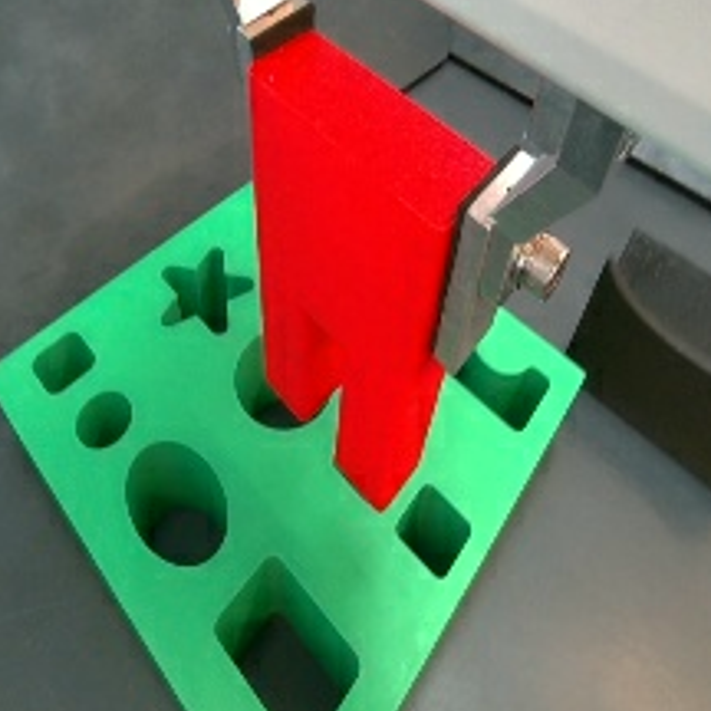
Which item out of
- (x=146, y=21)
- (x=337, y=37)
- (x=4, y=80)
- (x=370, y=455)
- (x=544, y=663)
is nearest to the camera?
(x=370, y=455)

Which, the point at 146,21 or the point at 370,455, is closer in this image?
the point at 370,455

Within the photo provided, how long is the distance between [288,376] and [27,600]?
0.18m

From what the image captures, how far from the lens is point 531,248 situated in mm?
116

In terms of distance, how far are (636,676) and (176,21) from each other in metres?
0.43

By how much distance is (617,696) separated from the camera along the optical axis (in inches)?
10.17

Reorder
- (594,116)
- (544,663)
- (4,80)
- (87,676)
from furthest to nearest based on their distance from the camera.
(4,80) → (544,663) → (87,676) → (594,116)

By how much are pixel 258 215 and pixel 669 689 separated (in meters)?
0.26

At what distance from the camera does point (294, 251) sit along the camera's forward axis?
0.15m

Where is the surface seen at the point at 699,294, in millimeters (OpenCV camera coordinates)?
(244, -33, 376)

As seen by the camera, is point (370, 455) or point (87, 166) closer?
point (370, 455)

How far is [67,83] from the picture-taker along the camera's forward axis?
334 mm

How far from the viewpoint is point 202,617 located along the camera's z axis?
0.21 m

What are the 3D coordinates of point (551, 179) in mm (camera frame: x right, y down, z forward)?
(36, -24, 96)

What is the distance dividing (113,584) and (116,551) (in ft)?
0.04

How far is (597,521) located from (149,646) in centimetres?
24.7

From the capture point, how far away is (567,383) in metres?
0.29

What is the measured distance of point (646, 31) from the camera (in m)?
0.06

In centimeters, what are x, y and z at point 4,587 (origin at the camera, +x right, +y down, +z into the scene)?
(-18.0, 9.0, 25.5)

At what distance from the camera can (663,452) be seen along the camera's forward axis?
33.6 cm

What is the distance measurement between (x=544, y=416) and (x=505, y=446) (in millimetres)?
29

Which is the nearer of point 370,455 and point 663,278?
point 370,455

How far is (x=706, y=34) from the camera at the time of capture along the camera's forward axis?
5.9 centimetres
